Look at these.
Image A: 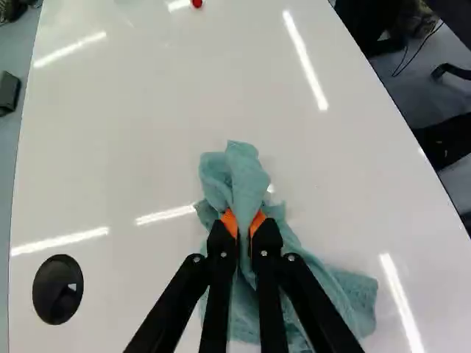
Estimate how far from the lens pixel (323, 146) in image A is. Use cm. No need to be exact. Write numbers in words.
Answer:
Twenty-three centimetres
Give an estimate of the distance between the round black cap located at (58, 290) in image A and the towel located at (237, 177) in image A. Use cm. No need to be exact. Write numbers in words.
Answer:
Twenty-seven centimetres
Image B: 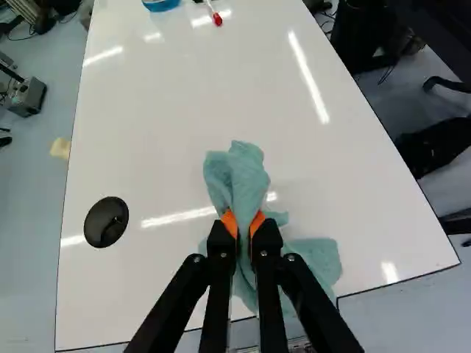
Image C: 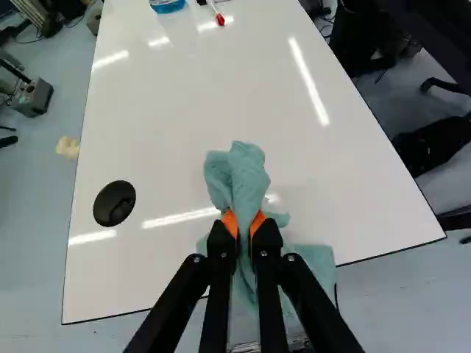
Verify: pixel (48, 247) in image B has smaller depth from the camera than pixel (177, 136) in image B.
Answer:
No
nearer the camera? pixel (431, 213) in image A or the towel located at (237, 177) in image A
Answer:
The towel located at (237, 177) in image A
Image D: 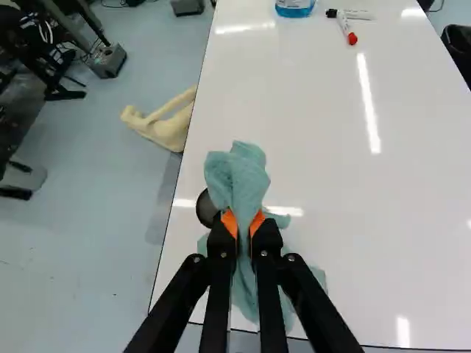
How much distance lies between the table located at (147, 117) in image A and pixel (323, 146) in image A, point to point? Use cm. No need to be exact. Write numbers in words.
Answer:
Twenty-six centimetres
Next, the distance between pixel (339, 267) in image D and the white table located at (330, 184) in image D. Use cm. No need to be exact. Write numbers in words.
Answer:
Thirteen centimetres
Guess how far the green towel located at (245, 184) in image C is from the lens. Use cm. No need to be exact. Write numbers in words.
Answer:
Fifteen centimetres
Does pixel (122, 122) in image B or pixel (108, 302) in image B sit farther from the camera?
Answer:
Pixel (122, 122) in image B
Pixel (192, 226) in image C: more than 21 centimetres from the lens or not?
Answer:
Yes
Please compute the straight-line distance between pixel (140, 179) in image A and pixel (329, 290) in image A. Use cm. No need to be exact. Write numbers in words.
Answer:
Twenty-six centimetres
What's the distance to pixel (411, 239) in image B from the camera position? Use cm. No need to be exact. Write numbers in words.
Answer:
Twenty-four centimetres
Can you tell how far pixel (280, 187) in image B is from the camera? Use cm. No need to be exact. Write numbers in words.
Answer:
Twenty-eight centimetres
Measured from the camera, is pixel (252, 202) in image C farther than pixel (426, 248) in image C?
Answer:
No
